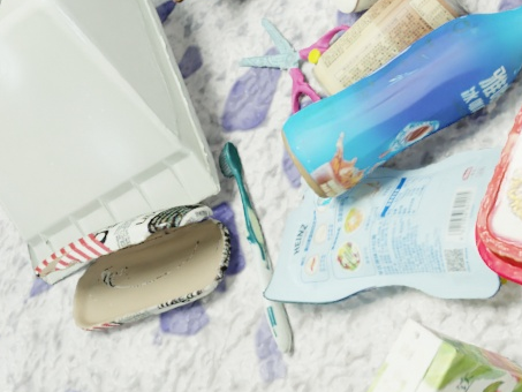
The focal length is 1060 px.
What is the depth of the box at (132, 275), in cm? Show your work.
Edge pixels: (41, 278), (215, 220)
Physical size ≈ 14.4 cm
Size in the image = sqrt((215 - 41)^2 + (278 - 220)^2) = 183 px
Depth = focal length * physical size / size in the image = 1060 * 14.4 / 183 = 83.4 cm
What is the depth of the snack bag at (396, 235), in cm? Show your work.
Edge pixels: (264, 292), (500, 285)
Physical size ≈ 16.3 cm
Size in the image = sqrt((500 - 264)^2 + (292 - 285)^2) = 236 px
Depth = focal length * physical size / size in the image = 1060 * 16.3 / 236 = 73.2 cm
